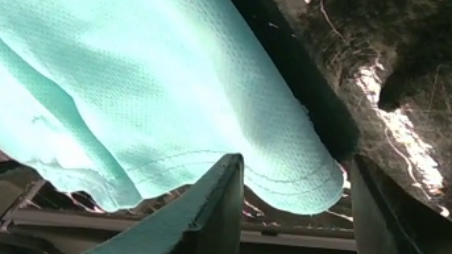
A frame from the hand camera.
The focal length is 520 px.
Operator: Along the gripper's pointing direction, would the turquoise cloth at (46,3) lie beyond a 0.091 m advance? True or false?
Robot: False
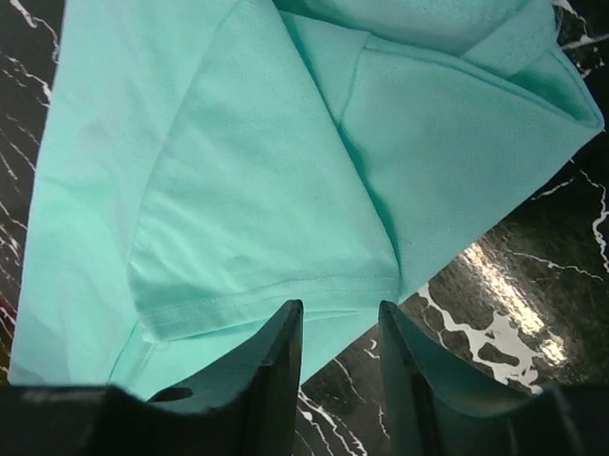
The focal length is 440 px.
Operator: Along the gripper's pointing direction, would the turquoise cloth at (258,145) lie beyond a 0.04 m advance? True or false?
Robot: True
